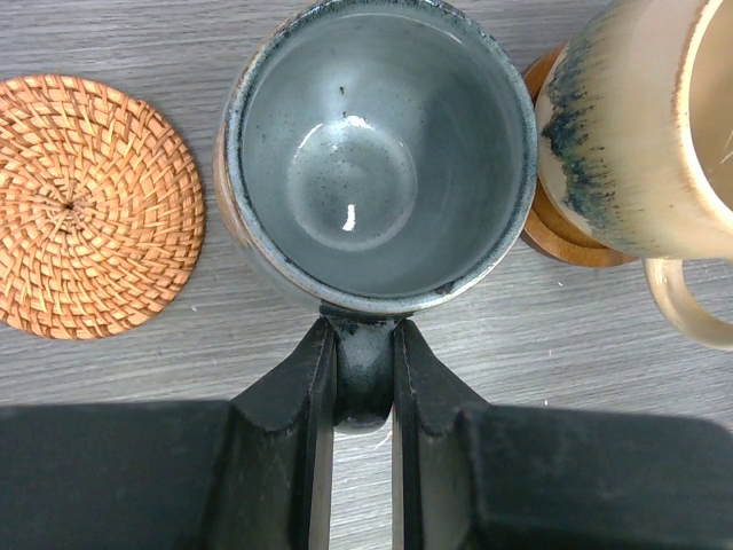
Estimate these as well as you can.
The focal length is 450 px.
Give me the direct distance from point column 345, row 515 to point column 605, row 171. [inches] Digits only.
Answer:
7.6
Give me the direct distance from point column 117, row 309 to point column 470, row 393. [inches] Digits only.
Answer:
6.4
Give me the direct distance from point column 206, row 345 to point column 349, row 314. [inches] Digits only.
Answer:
4.3
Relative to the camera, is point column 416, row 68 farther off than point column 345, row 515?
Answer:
No.
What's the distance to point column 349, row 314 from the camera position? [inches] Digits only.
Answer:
4.7
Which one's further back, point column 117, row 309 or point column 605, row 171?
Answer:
point column 117, row 309
